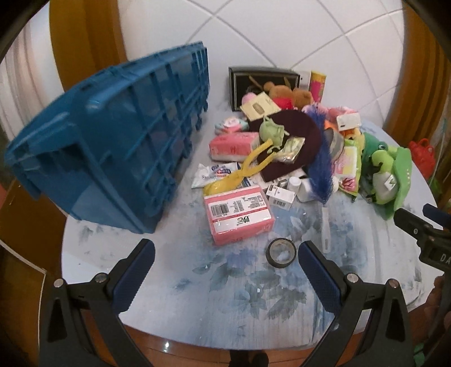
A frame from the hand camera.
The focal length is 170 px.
(1) Imagine someone sliding the dark red cloth at (296, 122) over to the blue bin at (105, 150). Right or left, in the image?
Solution: Left.
(2) what's the camera-frame offset from the dark red cloth at (296, 122) to the pink-and-white box at (238, 214) (left/right, up/down, forward/back)? A rough figure will do.
Solution: 17 centimeters to the left; 22 centimeters down; 10 centimeters back.
(3) With the gripper camera view in mind, would the pink-and-white box at (238, 214) be wider than 8 centimeters? Reply YES or NO.
Solution: YES.
(4) To get to the pink-and-white box at (238, 214), does the blue bin at (105, 150) need to travel up or down in the frame?
Solution: Down.
(5) If a person carried the dark red cloth at (296, 122) to the blue bin at (105, 150), would they be moving it farther from the camera or closer to the camera?
Solution: Closer.
